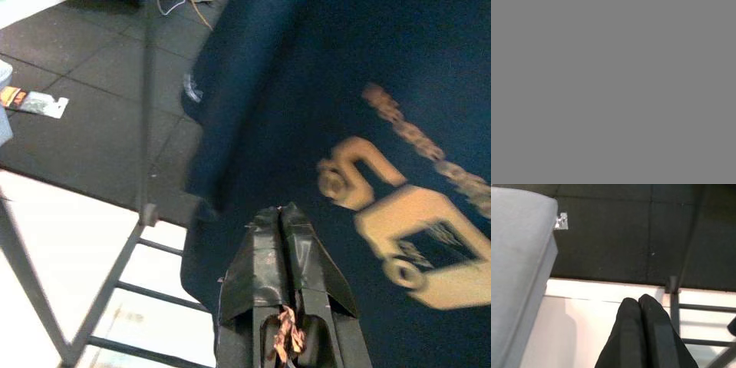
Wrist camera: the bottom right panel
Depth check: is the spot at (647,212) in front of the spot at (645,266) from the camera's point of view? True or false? False.
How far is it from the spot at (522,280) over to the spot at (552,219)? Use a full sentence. The estimated distance from the spot at (552,219) to the spot at (522,280) is 205 millimetres.
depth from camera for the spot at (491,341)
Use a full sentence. The spot at (491,341) has a depth from the camera of 437 millimetres.
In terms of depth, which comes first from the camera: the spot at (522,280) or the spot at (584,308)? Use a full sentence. Measured from the camera, the closer of the spot at (522,280) and the spot at (584,308) is the spot at (522,280).
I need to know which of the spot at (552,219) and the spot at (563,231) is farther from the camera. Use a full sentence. Between the spot at (552,219) and the spot at (563,231), the one lying at greater depth is the spot at (563,231).
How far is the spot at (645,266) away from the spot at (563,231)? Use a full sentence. The spot at (563,231) lies at a distance from the spot at (645,266) of about 366 millimetres.
